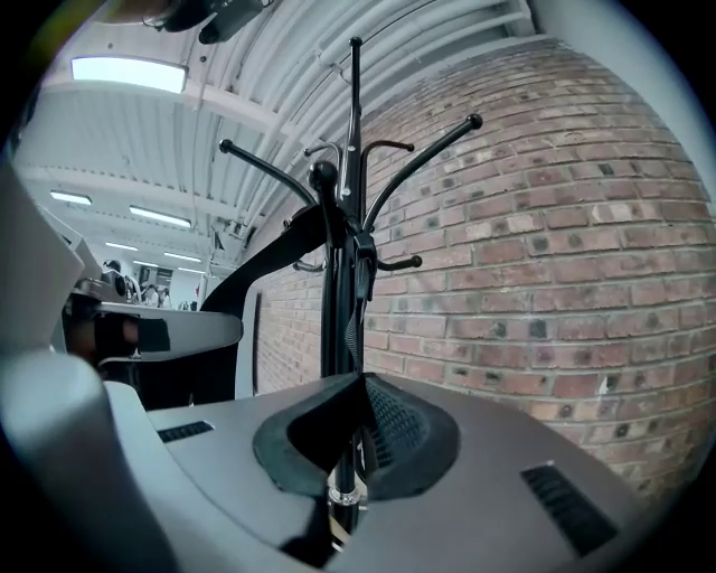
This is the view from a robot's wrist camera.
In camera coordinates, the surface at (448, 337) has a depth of 37.6 centimeters.
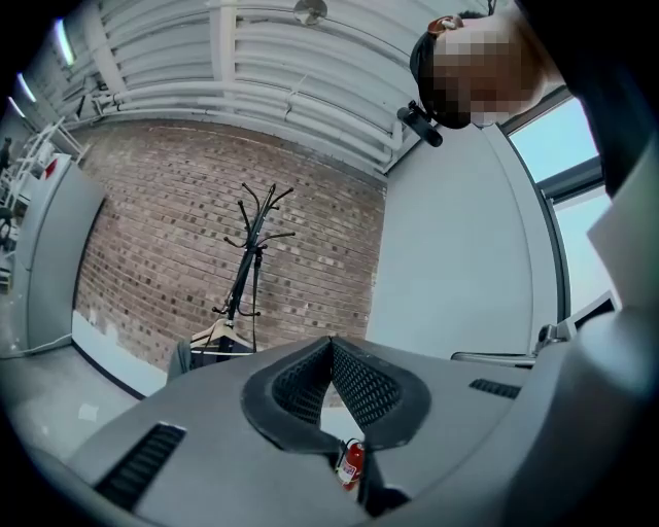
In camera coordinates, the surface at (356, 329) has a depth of 115.8 centimeters.
